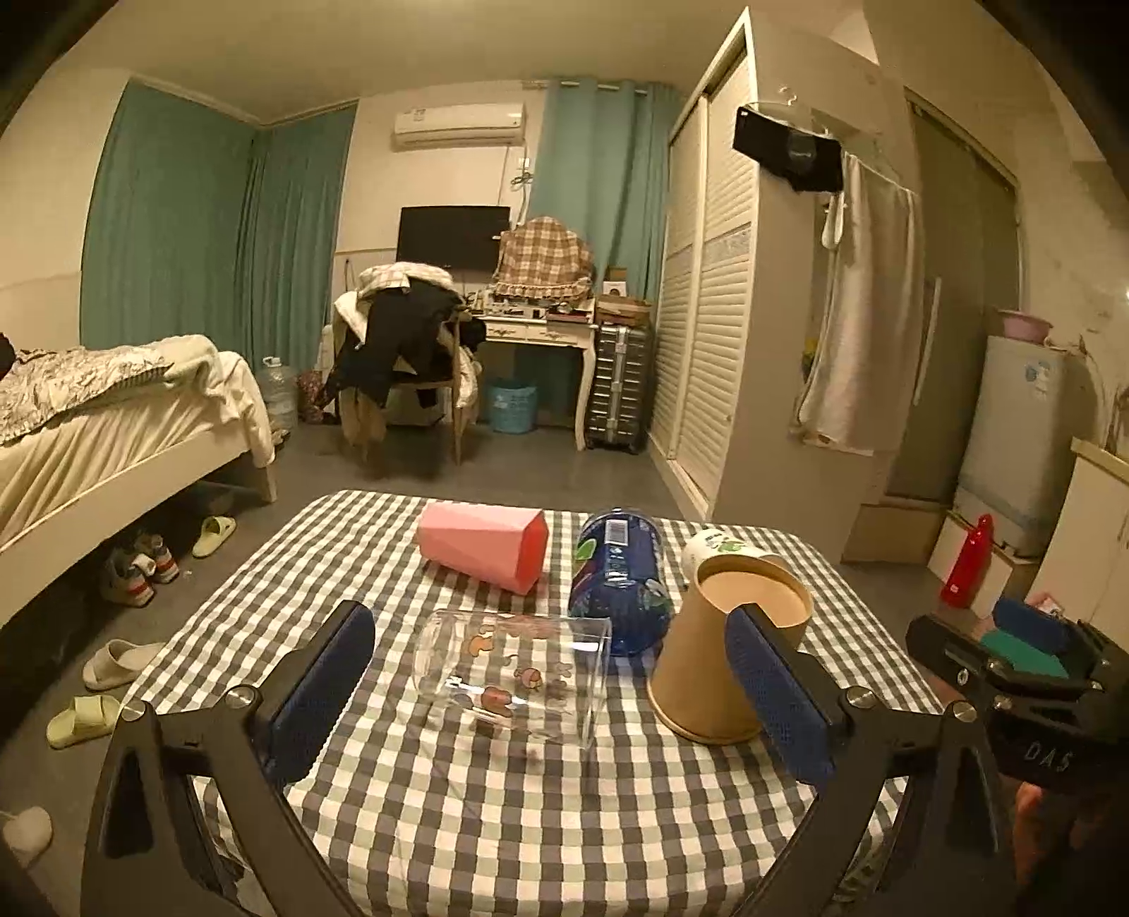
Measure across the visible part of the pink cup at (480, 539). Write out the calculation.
Real size ≈ 5.9 cm
Edge pixels: (474, 579), (487, 505)
Apparent size = √((487 − 474)² + (579 − 505)²) = 75 px
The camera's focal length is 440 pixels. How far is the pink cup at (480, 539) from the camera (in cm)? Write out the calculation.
Depth = focal length × real size / apparent size = 440 × 5.9 / 75 = 34.6 cm
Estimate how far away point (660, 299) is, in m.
2.49
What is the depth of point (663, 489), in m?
2.02
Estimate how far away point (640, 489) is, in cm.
200.1
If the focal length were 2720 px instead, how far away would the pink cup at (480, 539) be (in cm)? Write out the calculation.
Depth = focal length × real size / apparent size = 2720 × 5.9 / 75 = 214.0 cm
